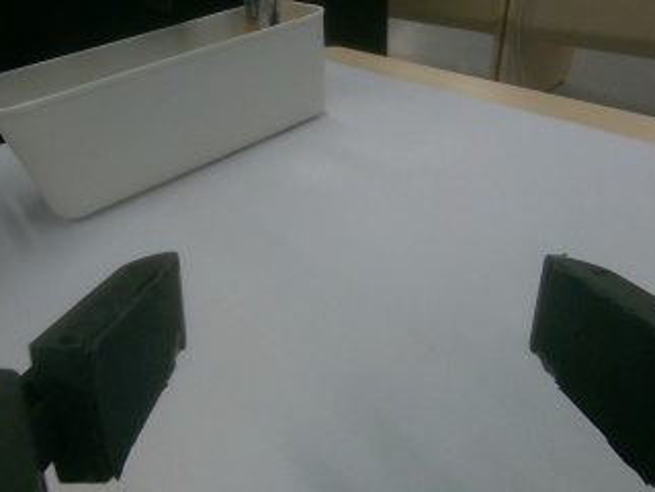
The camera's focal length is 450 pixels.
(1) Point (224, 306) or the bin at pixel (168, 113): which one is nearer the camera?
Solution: point (224, 306)
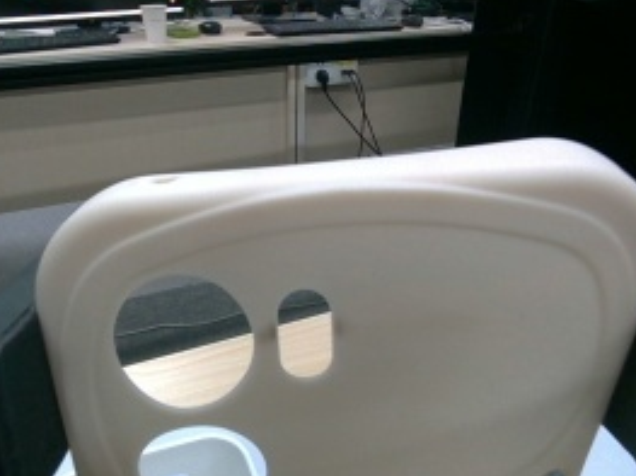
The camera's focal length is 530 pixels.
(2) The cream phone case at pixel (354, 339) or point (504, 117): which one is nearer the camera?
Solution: cream phone case at pixel (354, 339)
